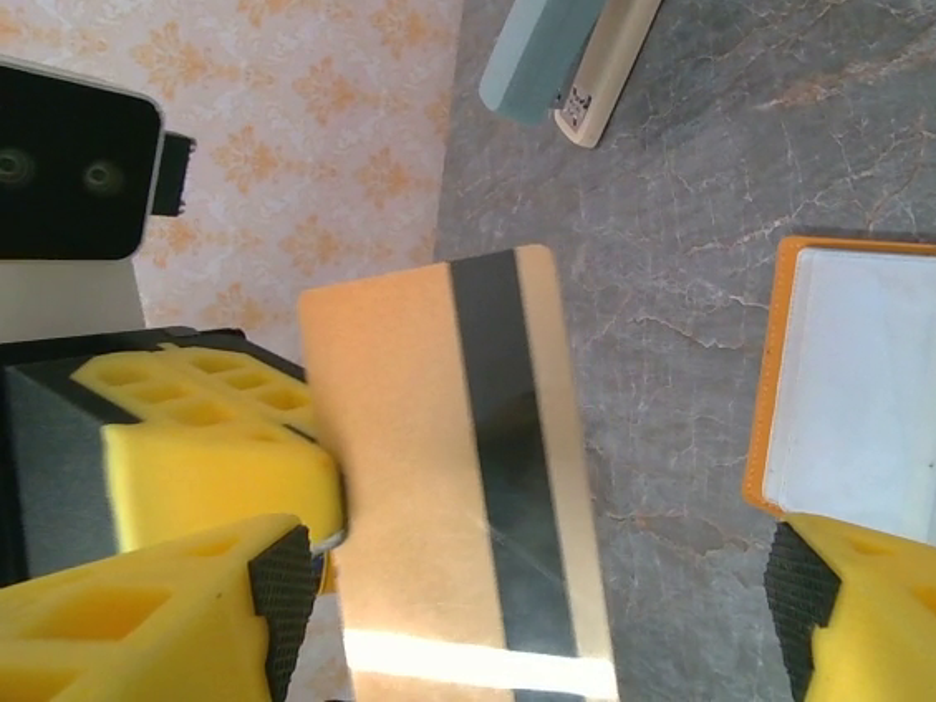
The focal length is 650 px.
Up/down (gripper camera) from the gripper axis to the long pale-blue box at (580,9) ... up
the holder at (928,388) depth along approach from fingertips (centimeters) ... 9
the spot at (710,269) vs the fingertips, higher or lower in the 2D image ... higher
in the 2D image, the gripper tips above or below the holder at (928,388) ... below
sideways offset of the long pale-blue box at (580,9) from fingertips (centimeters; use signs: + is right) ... 2
